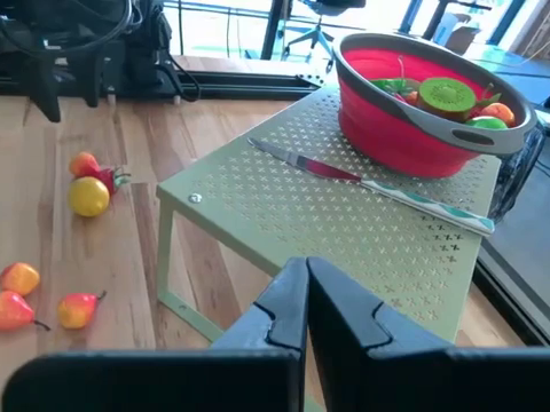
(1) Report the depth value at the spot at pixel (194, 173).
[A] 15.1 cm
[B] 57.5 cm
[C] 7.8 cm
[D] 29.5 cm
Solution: D
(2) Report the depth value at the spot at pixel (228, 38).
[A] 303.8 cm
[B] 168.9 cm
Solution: A
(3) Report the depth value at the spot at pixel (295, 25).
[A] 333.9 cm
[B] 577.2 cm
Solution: A
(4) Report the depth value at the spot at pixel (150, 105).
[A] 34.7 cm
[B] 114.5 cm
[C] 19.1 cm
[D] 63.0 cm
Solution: D
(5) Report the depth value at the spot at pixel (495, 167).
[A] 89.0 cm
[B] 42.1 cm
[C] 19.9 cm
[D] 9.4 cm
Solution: B
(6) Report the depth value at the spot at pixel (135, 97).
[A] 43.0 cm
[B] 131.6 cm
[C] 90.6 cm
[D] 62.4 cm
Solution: D
